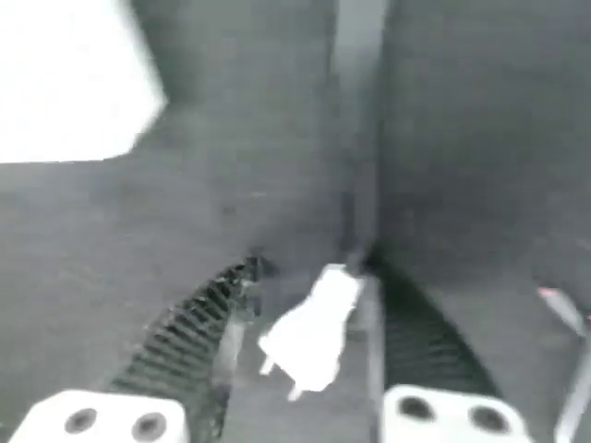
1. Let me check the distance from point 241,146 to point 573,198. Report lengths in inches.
distance from point 241,146 to point 573,198 is roughly 2.8 in
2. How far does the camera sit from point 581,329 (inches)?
From the viewpoint of this photo, point 581,329 is 4.5 in away.
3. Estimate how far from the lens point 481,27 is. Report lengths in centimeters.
Relative to the camera, point 481,27 sits at a depth of 6.8 cm.
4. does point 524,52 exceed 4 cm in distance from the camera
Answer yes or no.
Yes
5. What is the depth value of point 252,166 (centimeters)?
The range from the camera to point 252,166 is 9.3 cm.
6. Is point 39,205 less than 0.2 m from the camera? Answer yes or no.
Yes
